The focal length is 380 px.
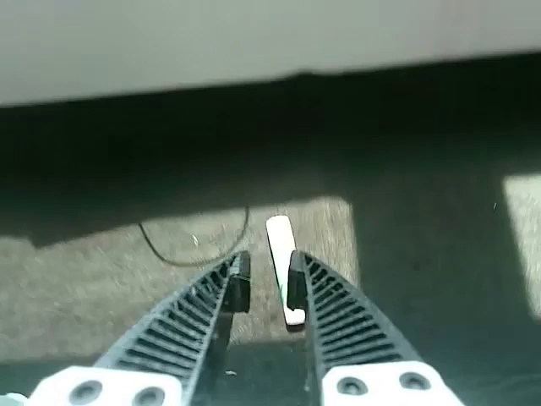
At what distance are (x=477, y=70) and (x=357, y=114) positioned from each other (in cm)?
13.4

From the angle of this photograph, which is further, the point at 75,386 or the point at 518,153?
the point at 518,153

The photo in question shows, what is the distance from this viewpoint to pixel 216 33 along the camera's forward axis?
0.335m

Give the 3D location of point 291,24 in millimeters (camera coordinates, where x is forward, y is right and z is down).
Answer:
(328, 21, -146)

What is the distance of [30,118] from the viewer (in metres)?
0.413

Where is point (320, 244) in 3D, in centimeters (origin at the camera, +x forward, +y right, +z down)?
(32.3, 4.5, 4.0)

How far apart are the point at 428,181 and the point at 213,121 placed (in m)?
0.212

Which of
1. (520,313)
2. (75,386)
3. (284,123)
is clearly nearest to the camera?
(75,386)

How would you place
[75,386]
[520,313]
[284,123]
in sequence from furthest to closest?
[284,123] > [520,313] > [75,386]

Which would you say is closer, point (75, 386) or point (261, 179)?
point (75, 386)

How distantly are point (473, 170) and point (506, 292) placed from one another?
10.8 centimetres

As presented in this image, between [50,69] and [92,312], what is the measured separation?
0.748 feet

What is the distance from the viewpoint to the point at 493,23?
327 millimetres

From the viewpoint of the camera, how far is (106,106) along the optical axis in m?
0.411

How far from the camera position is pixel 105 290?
32.2cm

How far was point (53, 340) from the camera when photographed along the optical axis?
0.307m

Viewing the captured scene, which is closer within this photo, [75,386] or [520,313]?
[75,386]

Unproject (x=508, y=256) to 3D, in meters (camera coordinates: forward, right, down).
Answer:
(0.305, 0.191, 0.047)

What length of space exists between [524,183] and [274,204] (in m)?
0.216

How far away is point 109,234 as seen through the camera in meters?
0.344

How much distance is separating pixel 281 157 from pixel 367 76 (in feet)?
0.430

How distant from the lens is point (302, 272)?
118 millimetres

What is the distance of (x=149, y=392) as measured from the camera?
7.0 centimetres
